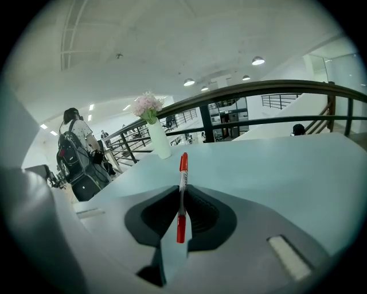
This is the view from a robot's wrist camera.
Estimate how far from the lens the spot at pixel x=209, y=82 is. [metres] Reply in plain English. Answer: The camera is 5.81 meters from the spot at pixel x=209, y=82.
Going by depth from the camera, is the spot at pixel x=200, y=65 the nearer one relative to the spot at pixel x=163, y=134? Return a boolean. Answer: False
Straight-line distance, the spot at pixel x=110, y=93 to the spot at pixel x=209, y=82 (metres)? Reply in plain English. Answer: Straight line: 6.60 meters.
Give me the range from the camera to the spot at pixel x=110, y=93. [metres] Reply in plain English. Answer: The depth is 2.36 meters.
I need to know: is the spot at pixel x=257, y=107 nearer the camera than the spot at pixel x=159, y=90 is? Return a boolean. Answer: False
